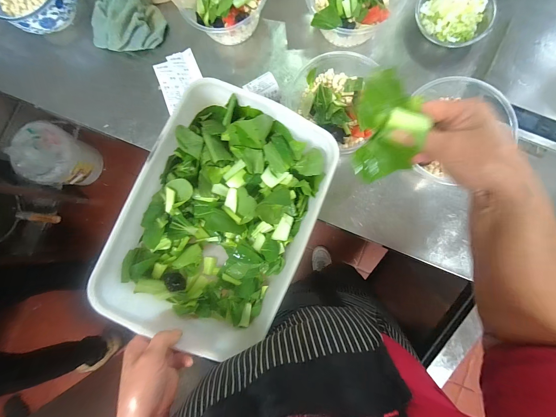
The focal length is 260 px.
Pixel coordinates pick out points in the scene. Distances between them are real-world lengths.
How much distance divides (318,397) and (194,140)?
0.319 metres

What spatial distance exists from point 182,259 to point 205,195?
0.098m

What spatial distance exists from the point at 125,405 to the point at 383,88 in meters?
0.402

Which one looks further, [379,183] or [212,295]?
[379,183]

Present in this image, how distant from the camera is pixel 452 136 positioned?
0.756 feet

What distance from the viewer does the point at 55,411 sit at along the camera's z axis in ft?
2.007

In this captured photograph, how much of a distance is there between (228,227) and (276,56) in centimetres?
37.1

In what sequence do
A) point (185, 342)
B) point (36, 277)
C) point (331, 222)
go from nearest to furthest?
point (185, 342)
point (331, 222)
point (36, 277)

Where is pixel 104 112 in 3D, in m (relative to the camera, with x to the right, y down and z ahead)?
(-0.366, -0.204, 0.532)

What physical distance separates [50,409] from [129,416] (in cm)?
60.8

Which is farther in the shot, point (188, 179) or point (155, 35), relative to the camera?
point (155, 35)

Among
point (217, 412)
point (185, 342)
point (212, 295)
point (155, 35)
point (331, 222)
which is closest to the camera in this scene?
point (217, 412)

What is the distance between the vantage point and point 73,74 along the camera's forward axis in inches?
21.60

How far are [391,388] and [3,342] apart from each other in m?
1.692

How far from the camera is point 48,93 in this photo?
0.558 meters

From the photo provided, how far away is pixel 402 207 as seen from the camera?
0.468 meters

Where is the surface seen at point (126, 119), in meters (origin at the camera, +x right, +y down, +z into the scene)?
(-0.315, -0.185, 0.525)

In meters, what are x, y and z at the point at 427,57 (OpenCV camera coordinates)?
(0.282, -0.285, 0.488)

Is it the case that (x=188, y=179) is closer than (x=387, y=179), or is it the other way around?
(x=188, y=179)

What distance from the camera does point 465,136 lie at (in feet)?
0.735

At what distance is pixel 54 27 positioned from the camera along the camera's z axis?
1.699 ft

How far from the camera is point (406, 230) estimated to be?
0.470 meters

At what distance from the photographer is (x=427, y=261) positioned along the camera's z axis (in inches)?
18.12
